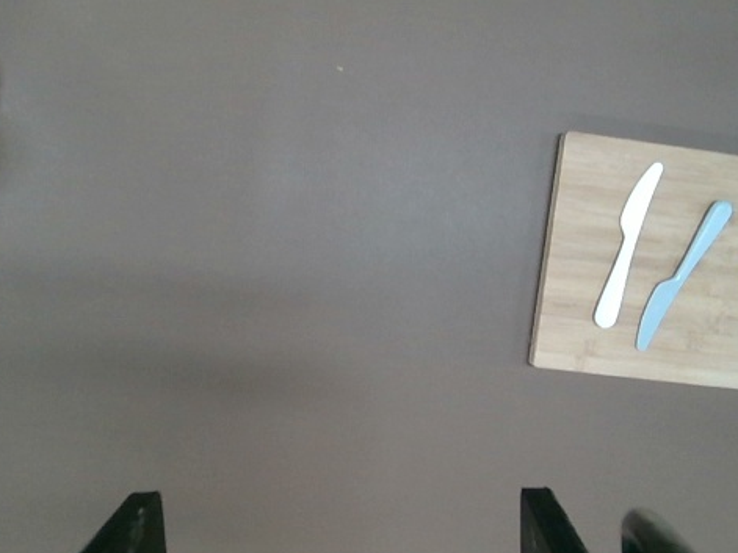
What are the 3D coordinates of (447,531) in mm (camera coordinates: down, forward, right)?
(268, 631, 82)

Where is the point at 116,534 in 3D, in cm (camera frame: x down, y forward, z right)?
(5.4, 12.6, -5.3)

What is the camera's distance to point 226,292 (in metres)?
0.602

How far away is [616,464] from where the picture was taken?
63.4 centimetres

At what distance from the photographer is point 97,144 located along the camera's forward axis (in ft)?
1.923

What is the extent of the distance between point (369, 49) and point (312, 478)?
0.434 meters

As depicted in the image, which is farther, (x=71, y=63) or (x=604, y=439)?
(x=604, y=439)

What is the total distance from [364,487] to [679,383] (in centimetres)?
34.4

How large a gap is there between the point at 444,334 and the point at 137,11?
43.2 centimetres

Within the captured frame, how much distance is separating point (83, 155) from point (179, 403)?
258mm

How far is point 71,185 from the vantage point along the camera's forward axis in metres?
0.588

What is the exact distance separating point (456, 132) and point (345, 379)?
0.892ft

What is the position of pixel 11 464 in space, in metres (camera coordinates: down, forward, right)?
(0.187, 0.604, -0.355)

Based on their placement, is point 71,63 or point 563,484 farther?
point 563,484

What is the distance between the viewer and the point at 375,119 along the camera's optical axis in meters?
0.597

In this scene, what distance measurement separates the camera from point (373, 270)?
0.608 m

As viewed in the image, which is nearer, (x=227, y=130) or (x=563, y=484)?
(x=227, y=130)

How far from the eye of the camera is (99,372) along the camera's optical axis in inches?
23.68

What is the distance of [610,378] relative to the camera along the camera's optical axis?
0.627 metres

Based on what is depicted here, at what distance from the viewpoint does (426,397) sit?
62.0 centimetres

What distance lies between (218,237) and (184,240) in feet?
0.110
